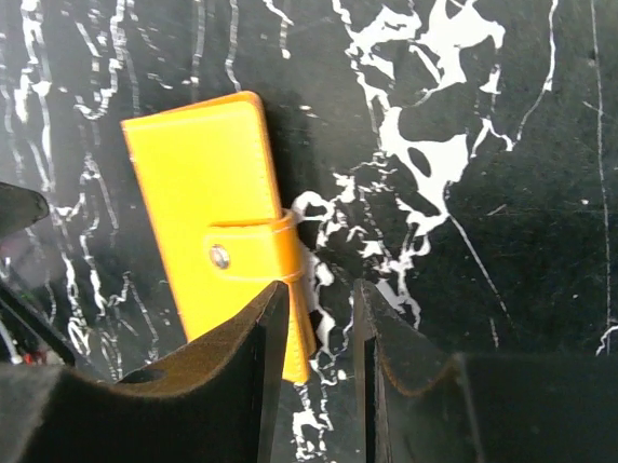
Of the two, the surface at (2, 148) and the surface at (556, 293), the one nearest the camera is the surface at (556, 293).
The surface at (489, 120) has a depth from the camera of 4.6 inches.
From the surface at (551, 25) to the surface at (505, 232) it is 2.0 inches.
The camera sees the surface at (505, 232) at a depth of 4.8 inches.
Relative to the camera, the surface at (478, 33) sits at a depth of 4.4 inches.
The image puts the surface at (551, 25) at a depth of 3.9 inches.
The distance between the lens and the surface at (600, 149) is 4.0 inches.
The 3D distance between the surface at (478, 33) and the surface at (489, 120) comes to 0.8 inches.
